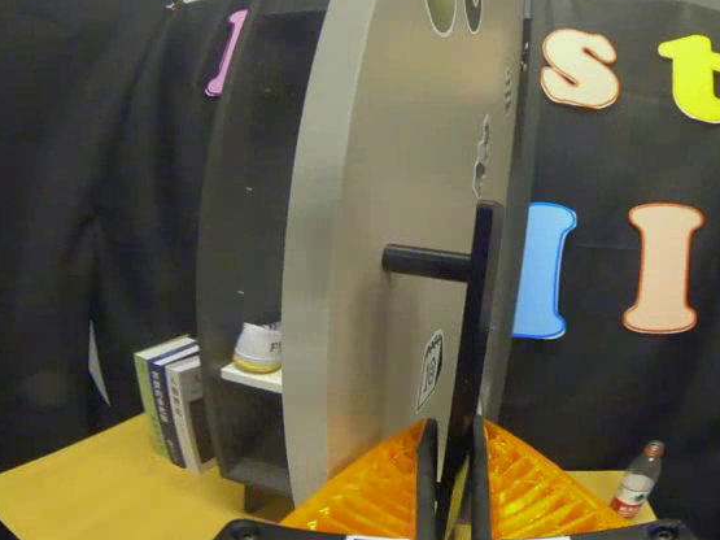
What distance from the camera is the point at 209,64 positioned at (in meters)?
0.737

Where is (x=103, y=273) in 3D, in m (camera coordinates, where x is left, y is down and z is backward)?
(0.607, 0.014, -0.859)

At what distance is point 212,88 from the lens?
0.742 meters

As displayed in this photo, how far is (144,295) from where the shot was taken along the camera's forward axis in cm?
83.2

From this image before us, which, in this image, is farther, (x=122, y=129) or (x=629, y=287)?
(x=122, y=129)

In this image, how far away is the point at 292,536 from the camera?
69 millimetres

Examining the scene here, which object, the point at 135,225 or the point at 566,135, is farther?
the point at 135,225

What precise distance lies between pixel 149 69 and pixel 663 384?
1.279m

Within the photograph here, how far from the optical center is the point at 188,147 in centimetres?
76.6

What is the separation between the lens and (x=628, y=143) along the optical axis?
21.35 inches

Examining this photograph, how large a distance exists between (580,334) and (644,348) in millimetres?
118

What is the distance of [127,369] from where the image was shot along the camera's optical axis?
0.862m

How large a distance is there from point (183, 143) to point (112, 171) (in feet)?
0.791

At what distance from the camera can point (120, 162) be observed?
2.745ft

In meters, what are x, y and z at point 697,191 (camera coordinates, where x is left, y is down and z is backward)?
(-0.536, -0.147, -0.517)

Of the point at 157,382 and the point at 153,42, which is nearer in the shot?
the point at 157,382

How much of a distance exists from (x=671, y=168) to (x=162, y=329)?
1014 mm
